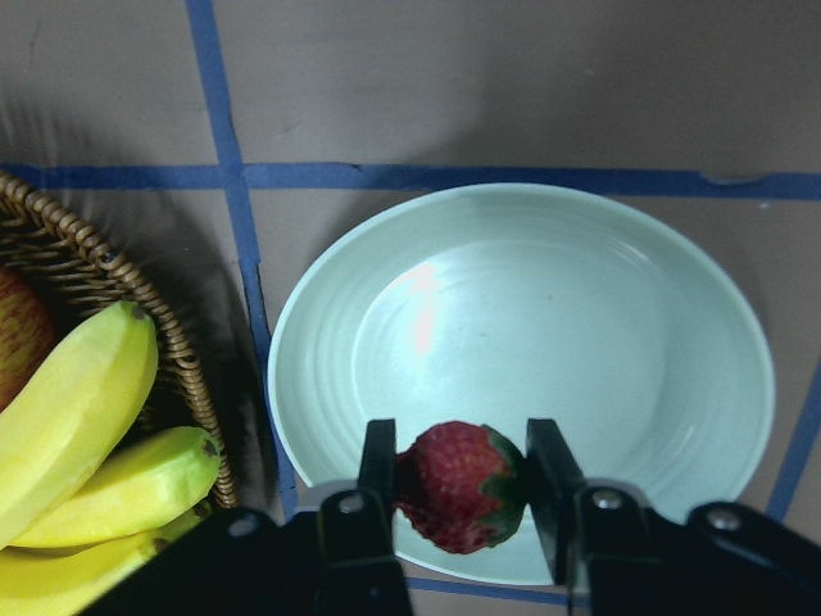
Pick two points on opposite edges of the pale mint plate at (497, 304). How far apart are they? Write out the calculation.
True span ≈ 18.2 cm
Edge pixels: (279, 320), (773, 369)
Apparent span = √((773 - 279)² + (369 - 320)²) = 496 px
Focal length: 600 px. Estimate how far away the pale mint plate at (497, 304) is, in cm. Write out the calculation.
Distance from the camera = focal length · true span / apparent span = 600 · 18.2 / 496 = 22.0 cm
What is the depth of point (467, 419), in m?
0.265
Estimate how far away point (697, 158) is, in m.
0.207
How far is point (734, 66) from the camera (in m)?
0.193
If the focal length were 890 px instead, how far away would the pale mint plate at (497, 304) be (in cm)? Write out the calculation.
Distance from the camera = focal length · true span / apparent span = 890 · 18.2 / 496 = 32.7 cm
